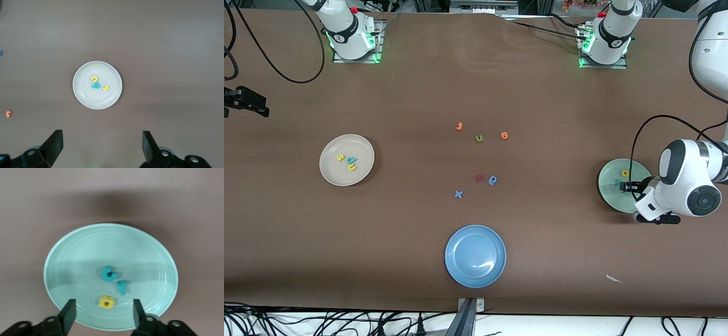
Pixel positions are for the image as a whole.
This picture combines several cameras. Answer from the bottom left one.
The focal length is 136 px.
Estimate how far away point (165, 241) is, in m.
0.194
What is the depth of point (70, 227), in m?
0.191
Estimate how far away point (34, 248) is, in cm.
20.8
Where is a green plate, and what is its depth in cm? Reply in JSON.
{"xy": [70, 262], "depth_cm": 20.7}
